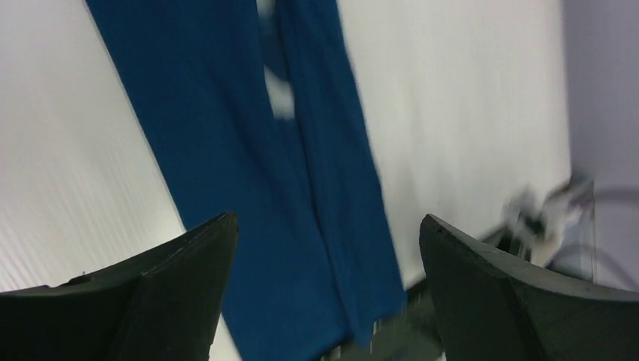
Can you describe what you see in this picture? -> A blurry view shows a dark blue piece of fabric lying on a pale surface, with my black gripper fingers at the lower edges and some dark, unclear items at the right.
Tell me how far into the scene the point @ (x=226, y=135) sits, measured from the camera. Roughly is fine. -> around 30 centimetres
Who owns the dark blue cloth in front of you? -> I can't tell from the photo.
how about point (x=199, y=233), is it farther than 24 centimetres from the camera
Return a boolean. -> false
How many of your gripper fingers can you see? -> Two.
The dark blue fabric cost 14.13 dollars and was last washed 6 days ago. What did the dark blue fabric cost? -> The dark blue fabric cost 14.13 dollars.
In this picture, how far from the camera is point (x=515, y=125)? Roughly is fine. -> around 50 centimetres
